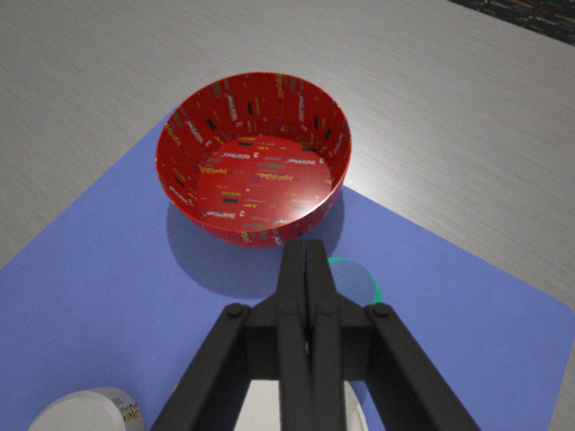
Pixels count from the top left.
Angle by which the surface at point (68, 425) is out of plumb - 90°
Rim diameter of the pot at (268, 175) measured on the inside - 177 mm
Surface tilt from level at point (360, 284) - 0°
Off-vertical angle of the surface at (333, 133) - 7°
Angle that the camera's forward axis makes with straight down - 25°
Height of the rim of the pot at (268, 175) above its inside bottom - 75 mm
